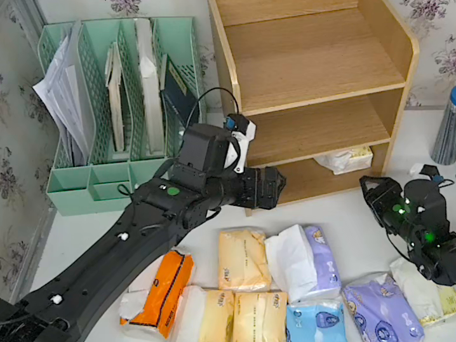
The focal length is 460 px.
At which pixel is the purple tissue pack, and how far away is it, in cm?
(387, 326), 81.9 cm
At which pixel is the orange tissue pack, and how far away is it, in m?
(173, 280), 0.856 m
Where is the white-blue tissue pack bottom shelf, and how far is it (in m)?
(301, 256), 0.876 m
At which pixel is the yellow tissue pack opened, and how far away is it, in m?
(203, 323), 0.820 m
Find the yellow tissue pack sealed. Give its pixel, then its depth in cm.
(258, 328), 82.1 cm
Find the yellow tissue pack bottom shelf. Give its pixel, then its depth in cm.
(242, 257), 90.3 cm
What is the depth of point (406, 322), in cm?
82.8
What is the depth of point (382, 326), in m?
0.826
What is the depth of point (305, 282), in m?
0.862
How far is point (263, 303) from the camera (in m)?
0.845
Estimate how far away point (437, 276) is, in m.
0.725
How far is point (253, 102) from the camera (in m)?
0.799
